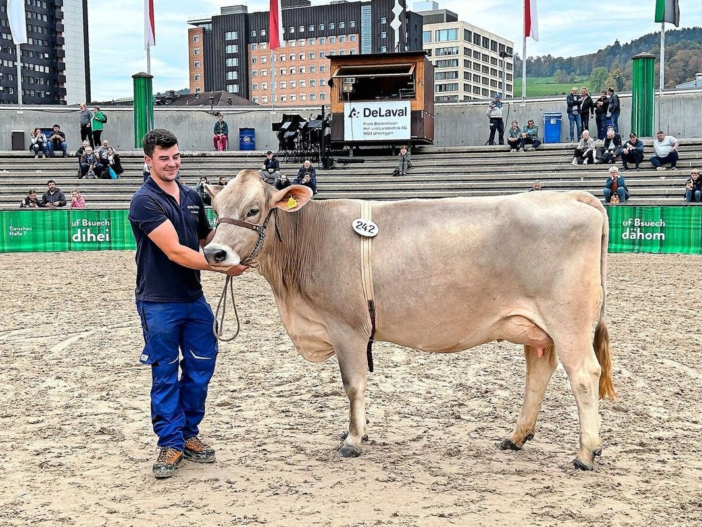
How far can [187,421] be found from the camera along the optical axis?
5340 mm

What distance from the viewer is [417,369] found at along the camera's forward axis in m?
7.82

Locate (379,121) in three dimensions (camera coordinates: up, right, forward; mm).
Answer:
(5115, 1017, 27956)

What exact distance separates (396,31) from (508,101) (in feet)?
18.4

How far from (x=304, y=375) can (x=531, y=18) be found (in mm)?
24966

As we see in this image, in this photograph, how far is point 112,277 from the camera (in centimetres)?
1476

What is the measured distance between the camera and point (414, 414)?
6394mm

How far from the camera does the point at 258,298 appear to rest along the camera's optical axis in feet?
40.2

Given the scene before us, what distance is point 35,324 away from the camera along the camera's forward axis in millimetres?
10179

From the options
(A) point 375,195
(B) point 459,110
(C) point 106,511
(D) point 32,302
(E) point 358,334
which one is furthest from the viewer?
(B) point 459,110

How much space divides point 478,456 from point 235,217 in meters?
2.35

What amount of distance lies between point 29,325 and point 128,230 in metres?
11.0

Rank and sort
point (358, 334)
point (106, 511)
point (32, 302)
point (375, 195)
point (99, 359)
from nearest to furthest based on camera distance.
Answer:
point (106, 511) → point (358, 334) → point (99, 359) → point (32, 302) → point (375, 195)

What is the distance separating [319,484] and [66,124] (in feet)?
97.8

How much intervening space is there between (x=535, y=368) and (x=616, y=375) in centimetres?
225

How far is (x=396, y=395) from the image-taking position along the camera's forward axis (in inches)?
273

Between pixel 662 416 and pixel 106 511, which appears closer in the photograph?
pixel 106 511

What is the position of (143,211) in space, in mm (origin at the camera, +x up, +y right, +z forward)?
(331, -1331, 4921)

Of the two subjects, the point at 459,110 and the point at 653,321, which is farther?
the point at 459,110

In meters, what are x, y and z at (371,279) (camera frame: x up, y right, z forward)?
(-0.11, 0.14, 5.27)

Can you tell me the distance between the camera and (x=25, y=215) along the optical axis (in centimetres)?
2043

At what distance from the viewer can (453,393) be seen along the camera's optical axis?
6.97 m

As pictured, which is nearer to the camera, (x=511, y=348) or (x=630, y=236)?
(x=511, y=348)
